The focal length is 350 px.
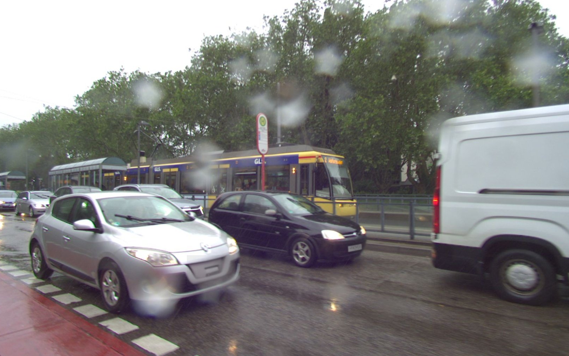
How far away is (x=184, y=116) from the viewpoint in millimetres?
37833

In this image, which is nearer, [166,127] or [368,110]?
[368,110]

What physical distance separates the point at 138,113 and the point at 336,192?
3924 cm

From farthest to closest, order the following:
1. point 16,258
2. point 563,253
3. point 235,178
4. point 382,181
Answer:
point 382,181 > point 235,178 > point 16,258 > point 563,253

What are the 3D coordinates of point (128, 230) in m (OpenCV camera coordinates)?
(-2.53, 0.83, 5.51)

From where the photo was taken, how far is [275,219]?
22.6 ft

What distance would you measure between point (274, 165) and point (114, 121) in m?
44.8

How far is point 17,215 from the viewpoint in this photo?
19.3 metres

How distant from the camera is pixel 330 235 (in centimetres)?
636

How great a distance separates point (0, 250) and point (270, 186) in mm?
11203

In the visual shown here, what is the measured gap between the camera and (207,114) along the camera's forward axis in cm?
4221

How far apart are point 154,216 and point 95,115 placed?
60336 millimetres

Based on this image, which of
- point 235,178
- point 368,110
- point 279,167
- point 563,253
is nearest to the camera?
point 563,253

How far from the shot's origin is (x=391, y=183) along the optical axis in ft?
211

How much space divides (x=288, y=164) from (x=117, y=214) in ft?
28.6

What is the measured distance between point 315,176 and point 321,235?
1008cm

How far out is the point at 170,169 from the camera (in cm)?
1977

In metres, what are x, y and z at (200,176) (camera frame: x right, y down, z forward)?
(-4.36, -0.07, 17.95)

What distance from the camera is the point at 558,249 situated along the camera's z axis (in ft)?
13.9

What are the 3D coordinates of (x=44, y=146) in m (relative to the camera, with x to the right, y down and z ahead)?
(-53.09, -6.78, 74.05)

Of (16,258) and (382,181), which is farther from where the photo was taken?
(382,181)

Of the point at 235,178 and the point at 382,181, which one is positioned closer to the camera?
the point at 235,178

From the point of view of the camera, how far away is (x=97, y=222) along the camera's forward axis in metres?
5.07
